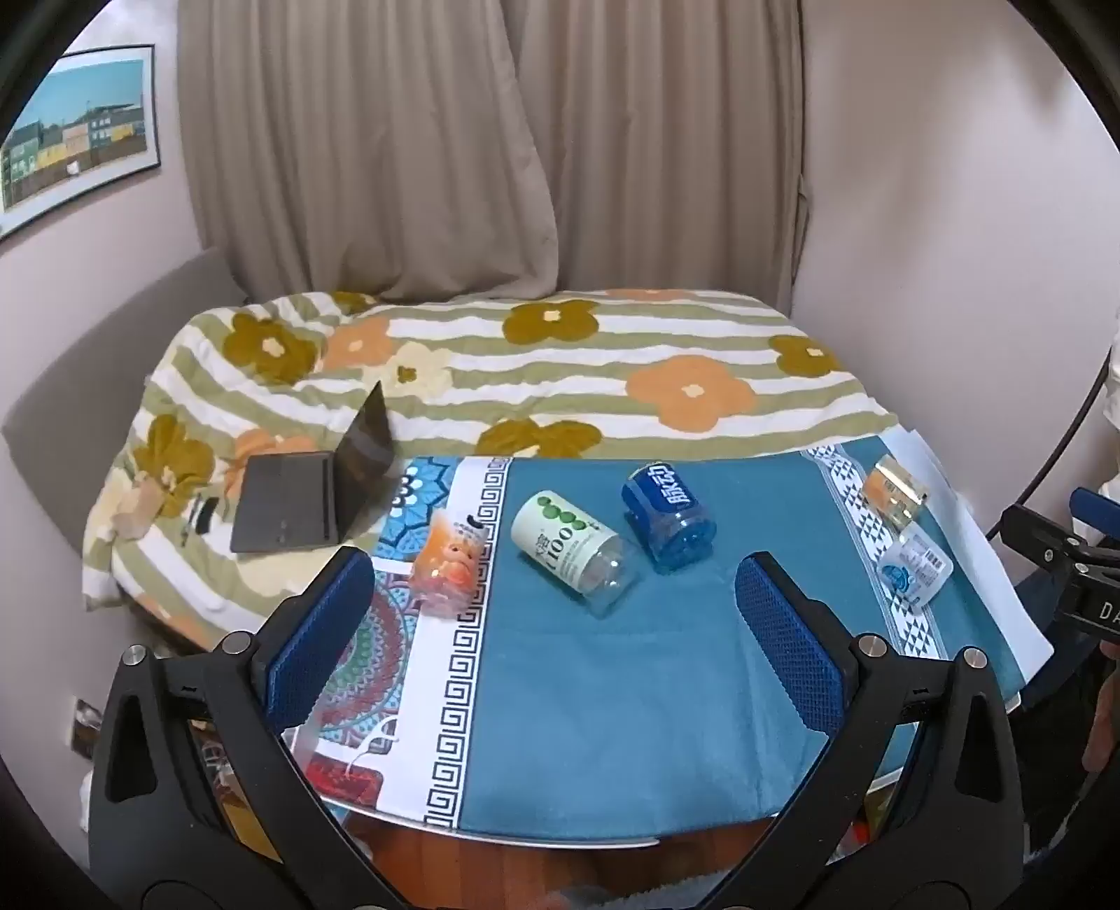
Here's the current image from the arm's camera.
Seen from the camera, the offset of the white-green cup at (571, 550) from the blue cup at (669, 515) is 8.8 centimetres left, 2.5 centimetres down and 2.0 centimetres back.
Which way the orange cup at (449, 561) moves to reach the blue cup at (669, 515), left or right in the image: right.
